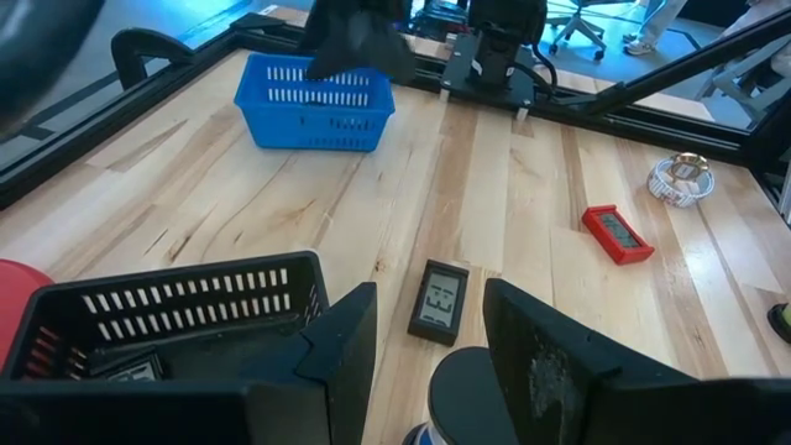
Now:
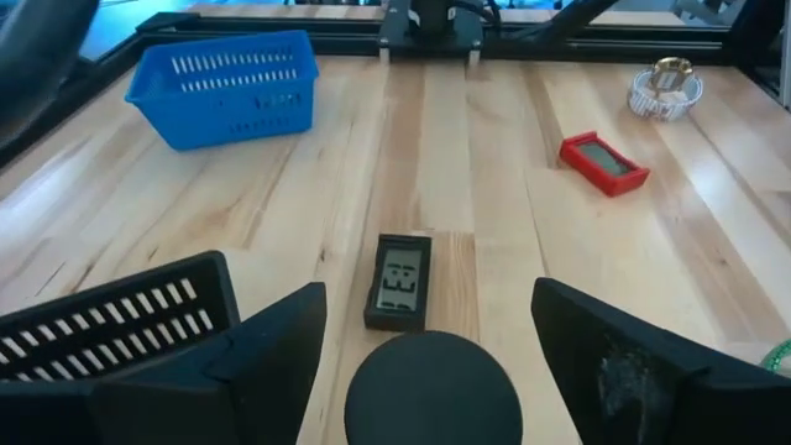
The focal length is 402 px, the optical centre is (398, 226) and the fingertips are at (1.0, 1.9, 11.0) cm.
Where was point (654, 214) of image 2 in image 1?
[651, 287]
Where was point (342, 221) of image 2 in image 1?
[395, 240]
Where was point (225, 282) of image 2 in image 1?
[319, 280]
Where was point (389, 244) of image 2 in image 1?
[434, 269]
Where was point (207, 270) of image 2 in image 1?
[301, 265]
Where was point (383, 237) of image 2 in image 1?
[430, 262]
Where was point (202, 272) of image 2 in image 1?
[296, 266]
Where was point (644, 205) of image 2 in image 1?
[644, 278]
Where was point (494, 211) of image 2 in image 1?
[521, 258]
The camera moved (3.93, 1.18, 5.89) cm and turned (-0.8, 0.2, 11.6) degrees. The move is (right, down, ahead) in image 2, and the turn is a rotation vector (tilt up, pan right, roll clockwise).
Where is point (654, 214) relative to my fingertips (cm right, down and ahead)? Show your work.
Same point in image 1: (651, 287)
Lens distortion: small
Without the rotation = (651, 287) rotated by (0.8, -0.2, -11.6) degrees = (655, 229)
Disparity in y = 229 - 214 = 15 px
Pixels from centre = 229 - 226 = 3 px
Depth = (focal length * move down - pixels from centre * move ahead) / disparity = (402 * 1.18 - 3 * 5.89) / 15 = (474.36 - 17.67) / 15 = 456.69 / 15 = 30.4 cm
Right of the camera ~ 19.6 cm
Down from the camera ~ -0.9 cm
Offset = (right, down, depth) - fingertips = (19.6, -0.9, 30.4) - (1.0, 1.9, 11.0) = (18.6, -2.8, 19.4) cm
Between the fingers? no
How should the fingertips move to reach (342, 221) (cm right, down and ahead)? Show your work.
Same point in image 1: (395, 240)
Lens distortion: small
Without the rotation = (395, 240) rotated by (0.8, -0.2, -11.6) degrees = (396, 235)
Disparity in x = 396 - 342 = 54 px
Pixels from centre = 396 - 398 = -2 px
Depth = (focal length * move right - pixels from centre * move ahead) / disparity = (402 * 3.93 - (-2) * 5.89) / 54 = (1579.86 - (-11.78)) / 54 = 1591.64 / 54 = 29.5 cm
Right of the camera = (x - centre x) * depth / focal length = (342 - 398) * 29.5 / 402 = -4.1 cm
Down from the camera = (y - centre y) * depth / focal length = (221 - 226) * 29.5 / 402 = -0.4 cm
Offset = (right, down, depth) - fingertips = (-4.1, -0.4, 29.5) - (1.0, 1.9, 11.0) = (-5.1, -2.3, 18.5) cm
Between the fingers? no
